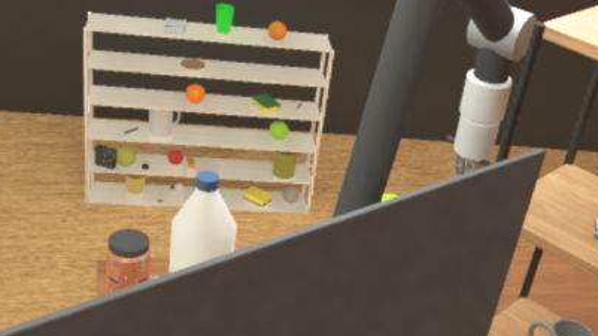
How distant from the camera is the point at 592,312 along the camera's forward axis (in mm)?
1474

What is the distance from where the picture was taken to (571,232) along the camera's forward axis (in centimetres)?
114.5

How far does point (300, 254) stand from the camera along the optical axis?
0.70 meters

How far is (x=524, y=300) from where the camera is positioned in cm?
145.4
